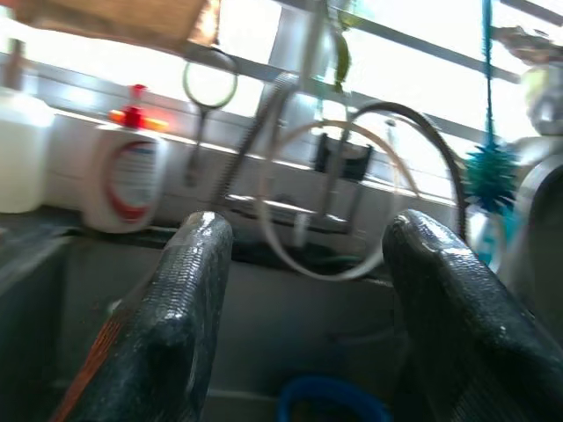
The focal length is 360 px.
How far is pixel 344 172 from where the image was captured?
0.553m

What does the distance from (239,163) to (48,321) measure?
0.299 meters

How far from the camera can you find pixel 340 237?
0.534 m

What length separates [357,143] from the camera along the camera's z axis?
21.49 inches

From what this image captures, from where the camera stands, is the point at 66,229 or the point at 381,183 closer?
the point at 66,229

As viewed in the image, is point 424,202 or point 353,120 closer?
point 353,120

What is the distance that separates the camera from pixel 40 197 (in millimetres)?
465

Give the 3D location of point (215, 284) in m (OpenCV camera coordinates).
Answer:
(-0.016, 0.017, 0.078)

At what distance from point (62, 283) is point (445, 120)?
623 millimetres

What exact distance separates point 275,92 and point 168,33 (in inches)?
8.25

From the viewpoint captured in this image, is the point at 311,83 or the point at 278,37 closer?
the point at 311,83

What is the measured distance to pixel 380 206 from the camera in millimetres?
561

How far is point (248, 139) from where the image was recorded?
1.121 feet

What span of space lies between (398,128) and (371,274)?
22.0 centimetres

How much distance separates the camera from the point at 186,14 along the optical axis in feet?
1.515

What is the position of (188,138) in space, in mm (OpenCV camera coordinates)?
(-144, -107, 520)

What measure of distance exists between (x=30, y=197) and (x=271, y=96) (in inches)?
13.49

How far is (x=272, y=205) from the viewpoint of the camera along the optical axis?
0.485 metres

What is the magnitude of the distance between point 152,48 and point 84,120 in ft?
0.441

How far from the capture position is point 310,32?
1.509 feet

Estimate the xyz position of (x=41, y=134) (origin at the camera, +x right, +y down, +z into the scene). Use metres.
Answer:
(-0.307, -0.096, 0.435)
